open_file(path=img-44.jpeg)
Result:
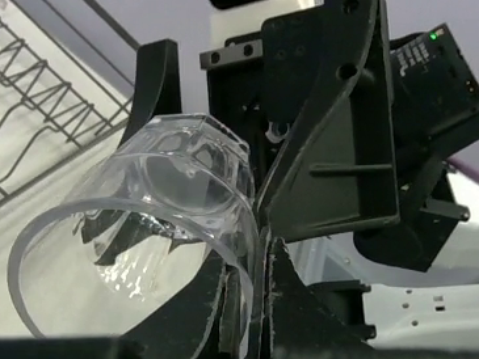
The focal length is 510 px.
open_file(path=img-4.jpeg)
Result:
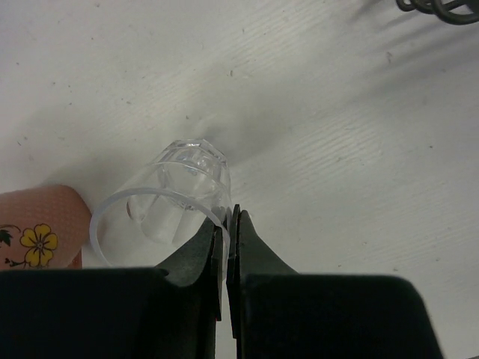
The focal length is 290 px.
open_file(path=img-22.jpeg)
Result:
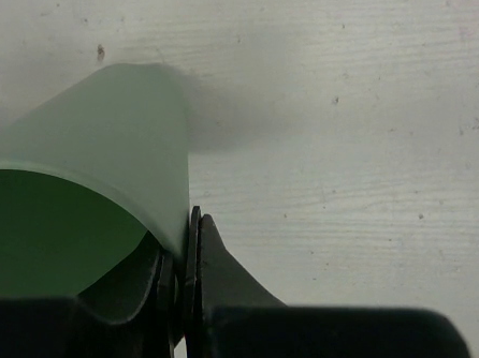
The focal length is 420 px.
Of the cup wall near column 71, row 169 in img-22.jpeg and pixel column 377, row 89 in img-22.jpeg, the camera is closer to the cup wall near column 71, row 169 in img-22.jpeg.
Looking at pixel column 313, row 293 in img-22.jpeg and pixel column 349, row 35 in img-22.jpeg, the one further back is pixel column 313, row 293 in img-22.jpeg.
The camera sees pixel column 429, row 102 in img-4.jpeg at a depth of 0.190 metres.
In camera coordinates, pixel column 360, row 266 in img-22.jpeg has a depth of 0.256 metres.
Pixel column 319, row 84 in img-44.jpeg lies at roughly 0.202 metres from the camera.
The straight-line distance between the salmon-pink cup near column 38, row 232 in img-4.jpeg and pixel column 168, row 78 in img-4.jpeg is 0.129 metres.
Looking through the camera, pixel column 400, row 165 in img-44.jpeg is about 0.317 metres away.
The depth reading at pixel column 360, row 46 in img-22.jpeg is 0.221 metres.
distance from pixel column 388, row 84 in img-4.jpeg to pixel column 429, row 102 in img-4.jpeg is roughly 0.030 metres
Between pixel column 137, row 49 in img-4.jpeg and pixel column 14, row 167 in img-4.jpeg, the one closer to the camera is pixel column 137, row 49 in img-4.jpeg.
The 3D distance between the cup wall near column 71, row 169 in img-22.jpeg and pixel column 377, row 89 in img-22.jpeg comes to 0.175 metres.
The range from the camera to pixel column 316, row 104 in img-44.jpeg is 0.196 metres.
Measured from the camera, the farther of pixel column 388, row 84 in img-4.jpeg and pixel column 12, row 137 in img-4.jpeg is pixel column 12, row 137 in img-4.jpeg.
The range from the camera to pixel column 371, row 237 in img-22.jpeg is 0.250 metres.
